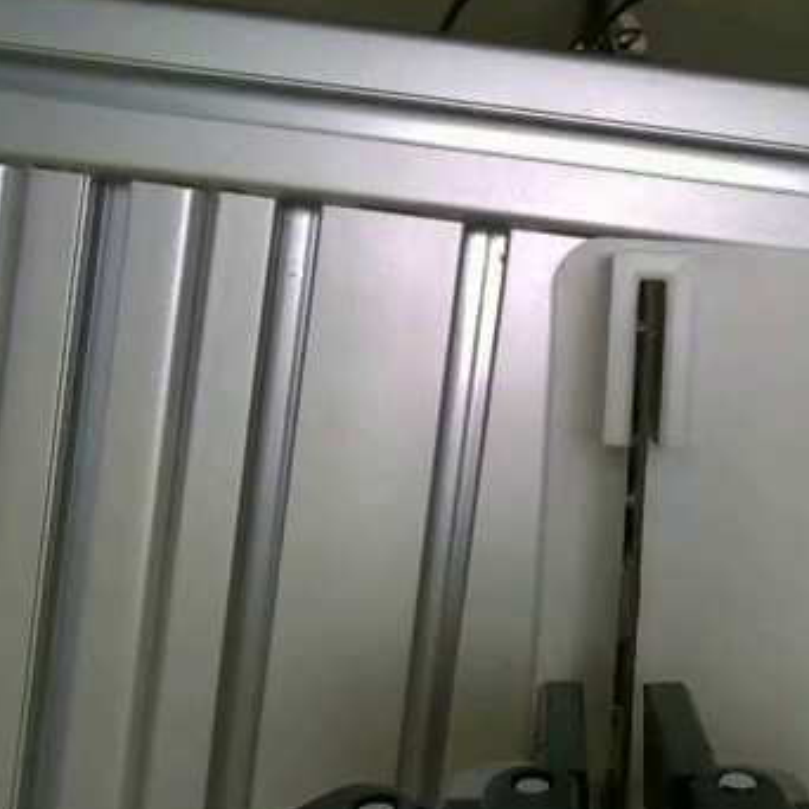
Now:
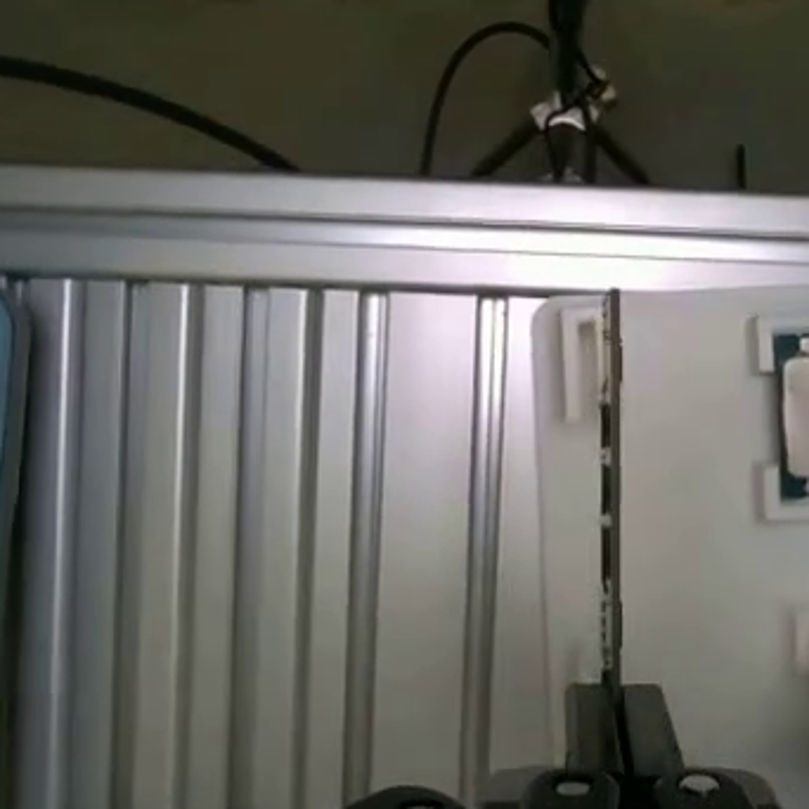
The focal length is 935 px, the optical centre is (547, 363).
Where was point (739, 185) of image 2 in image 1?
hidden
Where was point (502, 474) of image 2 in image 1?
[484, 515]
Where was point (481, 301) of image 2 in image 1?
[469, 234]
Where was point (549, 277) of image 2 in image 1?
[584, 207]
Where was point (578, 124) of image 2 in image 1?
hidden
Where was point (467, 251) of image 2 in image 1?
[455, 154]
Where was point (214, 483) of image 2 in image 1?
[16, 489]
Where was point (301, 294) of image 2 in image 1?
[184, 195]
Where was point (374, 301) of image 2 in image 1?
[301, 217]
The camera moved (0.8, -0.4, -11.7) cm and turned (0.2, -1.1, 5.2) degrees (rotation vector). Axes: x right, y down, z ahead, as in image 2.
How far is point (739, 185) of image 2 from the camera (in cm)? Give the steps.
In image 1: hidden, so can't triangulate
Depth by eye ≈ 115.2 cm
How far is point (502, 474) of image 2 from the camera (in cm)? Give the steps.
In image 1: (484, 515)
Lens distortion: small
Without the rotation = (484, 515) rotated by (-0.2, 1.1, -5.2) degrees = (516, 522)
Disparity in y = 522 - 474 = 48 px
Pixels from centre = 522 - 363 = 159 px
Depth = (focal length · move down - pixels from centre · move ahead) / disparity = (935 · (-0.4) - 159 · (-11.7)) / 48 = (-374 - (-1860.3)) / 48 = 1486.3 / 48 = 31.0 cm
